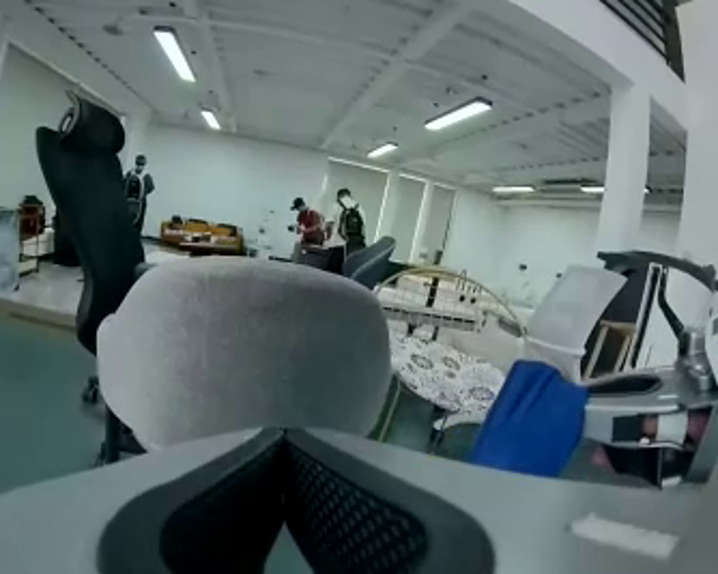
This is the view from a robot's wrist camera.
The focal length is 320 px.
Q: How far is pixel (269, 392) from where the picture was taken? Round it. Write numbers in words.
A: thirty centimetres
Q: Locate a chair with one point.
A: (250, 353)
